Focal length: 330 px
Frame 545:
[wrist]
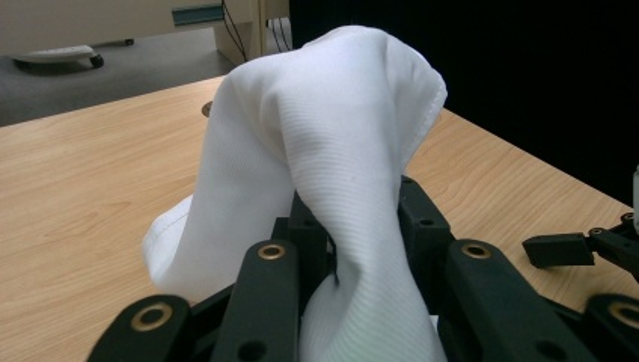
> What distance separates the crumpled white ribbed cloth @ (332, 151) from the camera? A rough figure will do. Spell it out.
Eight centimetres.
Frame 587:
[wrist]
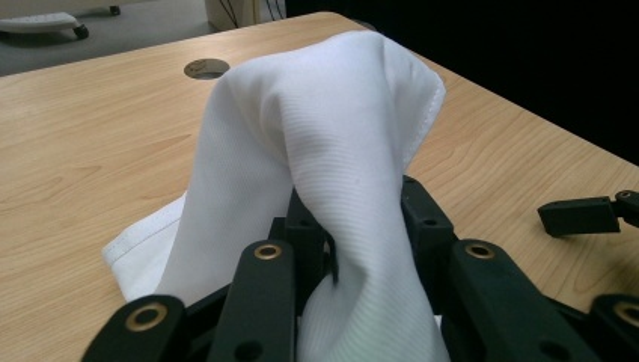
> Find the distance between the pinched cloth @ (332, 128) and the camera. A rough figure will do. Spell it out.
Eight centimetres.
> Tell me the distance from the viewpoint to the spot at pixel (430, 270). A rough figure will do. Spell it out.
Eight centimetres.
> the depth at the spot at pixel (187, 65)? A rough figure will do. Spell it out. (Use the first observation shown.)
One hundred eighty-three centimetres.
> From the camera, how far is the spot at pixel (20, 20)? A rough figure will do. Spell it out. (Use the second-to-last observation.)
One hundred five centimetres.
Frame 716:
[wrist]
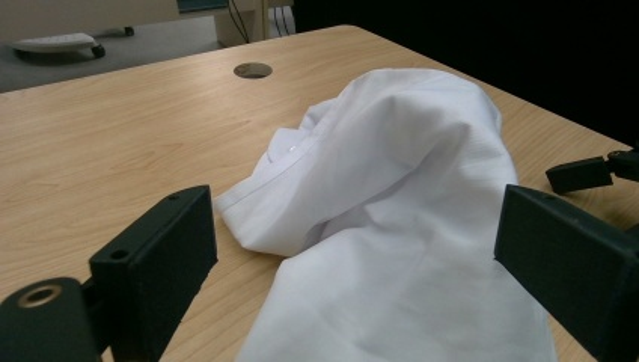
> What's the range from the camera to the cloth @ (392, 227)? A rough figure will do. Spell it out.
Seventeen centimetres.
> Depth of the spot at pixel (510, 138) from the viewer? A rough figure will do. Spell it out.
Thirty-five centimetres.
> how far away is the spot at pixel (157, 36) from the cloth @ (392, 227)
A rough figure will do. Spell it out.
Two hundred twenty-eight centimetres.
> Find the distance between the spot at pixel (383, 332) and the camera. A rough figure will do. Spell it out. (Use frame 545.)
Six centimetres.
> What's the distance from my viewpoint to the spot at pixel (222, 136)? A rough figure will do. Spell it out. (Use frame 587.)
Twelve centimetres.
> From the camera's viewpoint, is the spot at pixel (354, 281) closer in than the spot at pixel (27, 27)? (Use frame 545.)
Yes.
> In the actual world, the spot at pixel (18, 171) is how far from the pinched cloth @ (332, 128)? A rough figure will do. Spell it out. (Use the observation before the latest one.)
Twenty-eight centimetres.
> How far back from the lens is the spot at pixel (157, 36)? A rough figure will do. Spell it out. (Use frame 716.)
One hundred ninety-nine centimetres.
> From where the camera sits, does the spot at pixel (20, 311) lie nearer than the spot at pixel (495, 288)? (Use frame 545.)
No.
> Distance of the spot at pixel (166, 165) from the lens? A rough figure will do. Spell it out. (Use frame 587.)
Twenty-six centimetres.
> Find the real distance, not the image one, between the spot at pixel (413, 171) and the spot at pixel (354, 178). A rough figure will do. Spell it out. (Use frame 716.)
Three centimetres.
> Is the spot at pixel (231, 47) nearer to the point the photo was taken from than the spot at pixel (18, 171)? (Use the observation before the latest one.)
No.
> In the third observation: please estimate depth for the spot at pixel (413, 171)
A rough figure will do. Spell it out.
Sixteen centimetres.
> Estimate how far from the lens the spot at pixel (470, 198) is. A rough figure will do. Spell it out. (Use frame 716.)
Twelve centimetres.
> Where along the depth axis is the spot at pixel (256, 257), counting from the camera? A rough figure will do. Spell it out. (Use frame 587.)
Seven centimetres.
